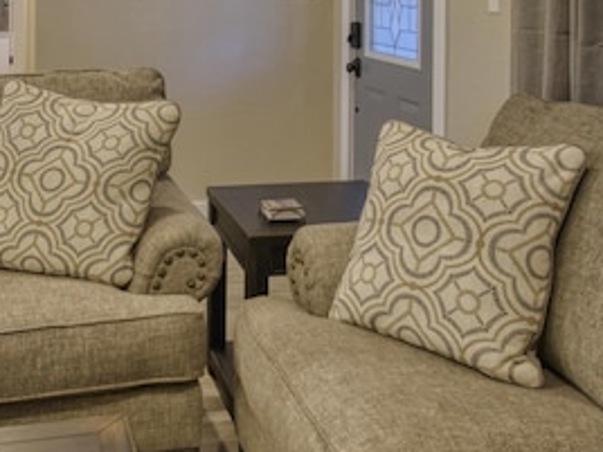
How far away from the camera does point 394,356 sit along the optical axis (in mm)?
2088

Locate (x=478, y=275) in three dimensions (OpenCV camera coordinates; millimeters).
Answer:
(346, 97, 2107)

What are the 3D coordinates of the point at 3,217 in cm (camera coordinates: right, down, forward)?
(-77, -2, 270)

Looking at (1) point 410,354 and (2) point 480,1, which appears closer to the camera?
(1) point 410,354

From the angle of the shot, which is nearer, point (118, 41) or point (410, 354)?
point (410, 354)

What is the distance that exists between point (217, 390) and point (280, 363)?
124 centimetres

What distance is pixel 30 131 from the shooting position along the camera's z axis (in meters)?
2.74

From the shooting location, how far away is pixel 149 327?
7.91 feet

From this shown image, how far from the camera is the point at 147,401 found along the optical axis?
8.04 ft

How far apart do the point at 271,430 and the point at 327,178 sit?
11.5ft

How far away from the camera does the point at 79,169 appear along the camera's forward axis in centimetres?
267

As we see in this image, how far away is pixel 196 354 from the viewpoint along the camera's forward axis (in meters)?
2.47

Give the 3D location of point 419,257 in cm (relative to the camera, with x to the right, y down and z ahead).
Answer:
(24, 6, 219)

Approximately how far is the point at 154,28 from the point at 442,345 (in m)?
3.53

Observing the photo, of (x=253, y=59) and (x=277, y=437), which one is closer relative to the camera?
(x=277, y=437)

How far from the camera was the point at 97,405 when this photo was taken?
2432mm

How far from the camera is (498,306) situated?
6.82 feet

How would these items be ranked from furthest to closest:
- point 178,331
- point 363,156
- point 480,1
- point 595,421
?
point 363,156 > point 480,1 > point 178,331 > point 595,421

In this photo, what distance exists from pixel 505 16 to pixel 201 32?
6.66 feet

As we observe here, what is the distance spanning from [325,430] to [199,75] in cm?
380

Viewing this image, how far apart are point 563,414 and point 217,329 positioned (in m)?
1.47

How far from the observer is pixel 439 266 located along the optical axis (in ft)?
7.06

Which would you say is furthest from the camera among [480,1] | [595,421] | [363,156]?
[363,156]
